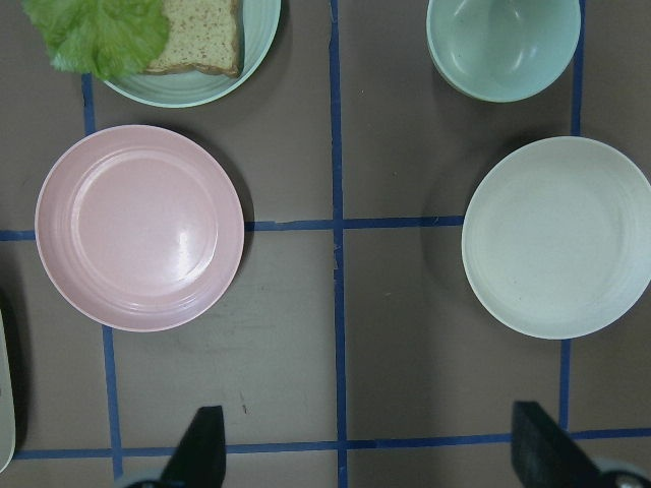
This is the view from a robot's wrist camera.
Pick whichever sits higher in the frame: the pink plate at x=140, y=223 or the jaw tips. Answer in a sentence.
In the frame, the pink plate at x=140, y=223 appears higher than the jaw tips.
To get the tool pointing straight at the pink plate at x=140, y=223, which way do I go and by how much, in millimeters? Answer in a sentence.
To center the pink plate on the tool axis, the gripper moves 203 millimetres left and 44 millimetres up.
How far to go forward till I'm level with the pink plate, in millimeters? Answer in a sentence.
The approach-axis offset between the TCP and the pink plate is 320 millimetres.
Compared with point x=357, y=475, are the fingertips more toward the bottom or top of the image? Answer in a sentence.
The fingertips are closer to the top edge than point x=357, y=475.
